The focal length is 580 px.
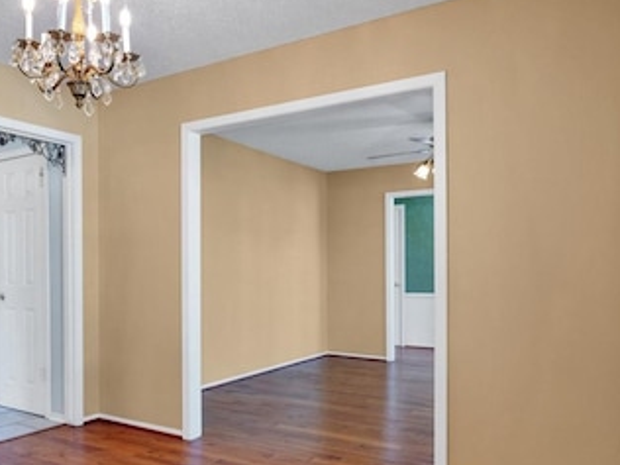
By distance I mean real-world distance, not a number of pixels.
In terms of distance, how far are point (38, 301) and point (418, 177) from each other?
14.7ft

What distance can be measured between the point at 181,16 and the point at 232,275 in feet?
10.8

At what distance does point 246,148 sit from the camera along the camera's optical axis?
250 inches

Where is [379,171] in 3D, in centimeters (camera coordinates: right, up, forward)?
(82, 75, 784)

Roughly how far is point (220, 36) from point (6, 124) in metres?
1.55

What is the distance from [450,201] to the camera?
3.21 meters

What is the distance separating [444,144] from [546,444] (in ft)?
5.09

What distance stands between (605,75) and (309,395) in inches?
140

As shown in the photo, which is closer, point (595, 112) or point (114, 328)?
point (595, 112)

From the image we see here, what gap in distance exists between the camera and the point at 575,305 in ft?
9.70

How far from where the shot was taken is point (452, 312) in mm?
3179

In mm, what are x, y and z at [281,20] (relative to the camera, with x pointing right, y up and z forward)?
(-187, 1179, 3383)

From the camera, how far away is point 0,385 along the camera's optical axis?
4.51 metres

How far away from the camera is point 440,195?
3224 mm

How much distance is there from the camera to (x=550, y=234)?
3.02 meters

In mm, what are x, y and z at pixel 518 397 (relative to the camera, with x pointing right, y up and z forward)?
(983, -814, 3026)

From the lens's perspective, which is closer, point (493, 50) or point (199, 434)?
point (493, 50)

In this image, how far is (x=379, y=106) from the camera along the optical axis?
479cm

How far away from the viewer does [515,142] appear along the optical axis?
311 centimetres

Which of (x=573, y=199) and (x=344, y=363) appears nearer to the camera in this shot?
(x=573, y=199)

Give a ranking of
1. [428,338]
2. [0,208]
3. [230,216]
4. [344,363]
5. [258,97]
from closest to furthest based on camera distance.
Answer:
[258,97] < [0,208] < [230,216] < [344,363] < [428,338]

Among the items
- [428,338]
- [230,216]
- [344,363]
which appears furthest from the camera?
[428,338]

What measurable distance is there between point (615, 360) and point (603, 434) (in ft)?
1.12
